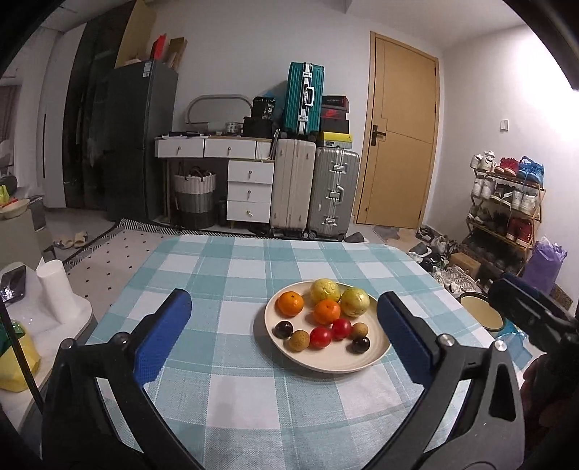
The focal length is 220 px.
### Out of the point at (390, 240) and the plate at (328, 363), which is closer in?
The plate at (328, 363) is nearer the lens.

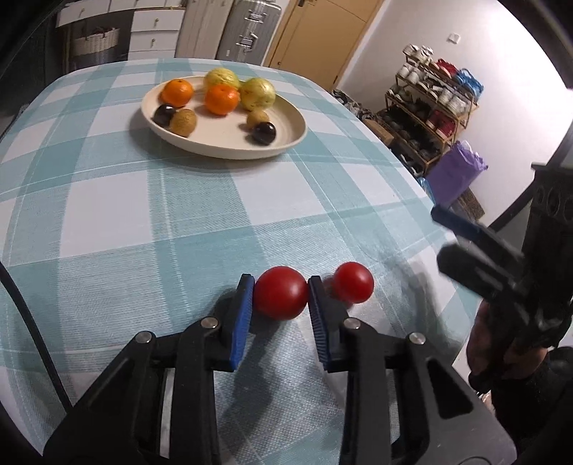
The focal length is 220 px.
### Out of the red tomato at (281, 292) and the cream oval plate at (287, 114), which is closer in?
The red tomato is nearer the lens.

